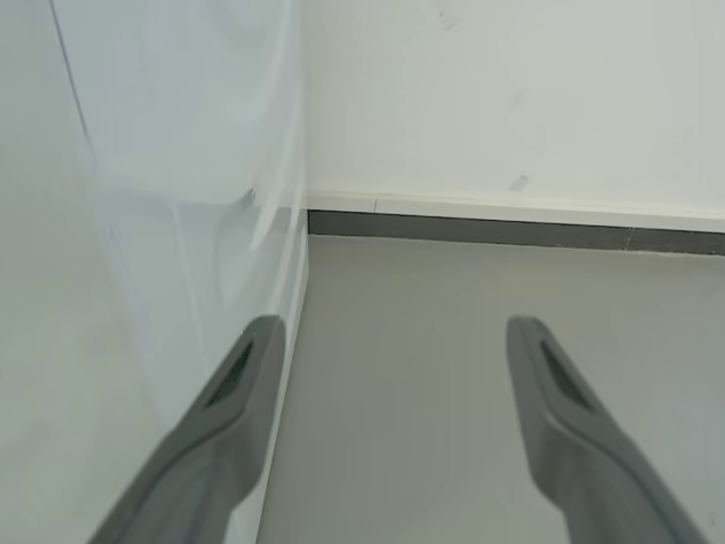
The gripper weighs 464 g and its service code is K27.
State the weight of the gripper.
464 g
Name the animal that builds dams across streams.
The beaver
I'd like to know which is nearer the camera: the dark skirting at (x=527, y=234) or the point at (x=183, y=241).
The point at (x=183, y=241).
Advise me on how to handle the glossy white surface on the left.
Touch it gently and avoid scraping it, since its glossy finish could get scratched.
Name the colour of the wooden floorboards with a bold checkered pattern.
The floor is plain grey, not checkered boards.
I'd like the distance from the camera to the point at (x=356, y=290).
31.4 in.
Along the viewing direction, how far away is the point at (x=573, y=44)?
28.9 in.
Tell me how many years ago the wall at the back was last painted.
I can't tell from the photo when it was last painted.
